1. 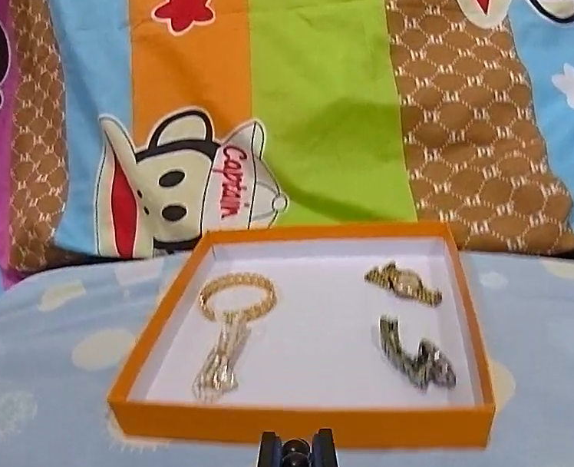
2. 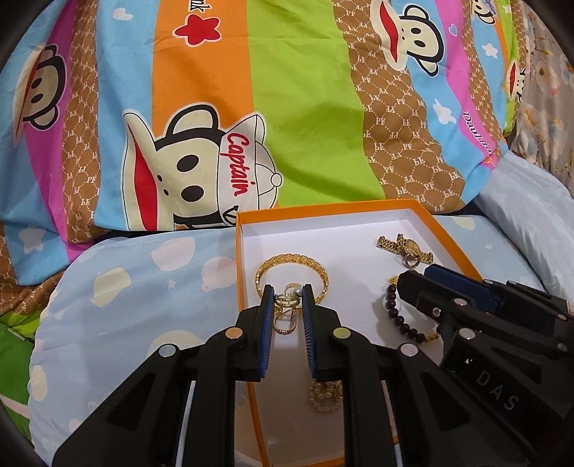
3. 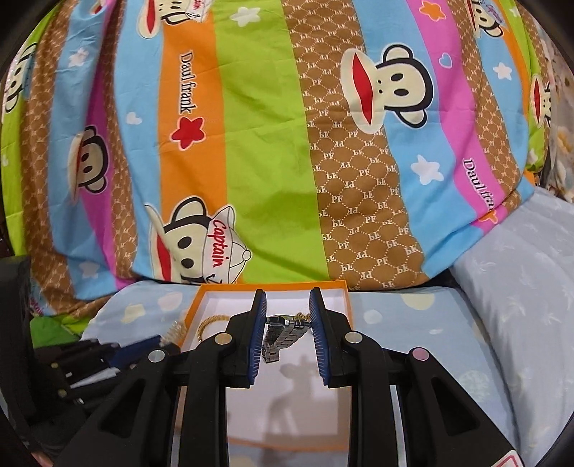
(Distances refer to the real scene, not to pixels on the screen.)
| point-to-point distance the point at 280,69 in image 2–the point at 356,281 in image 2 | 27.3 centimetres |
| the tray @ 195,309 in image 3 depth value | 27.9 centimetres |
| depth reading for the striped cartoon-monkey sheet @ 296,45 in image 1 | 48.0 centimetres |
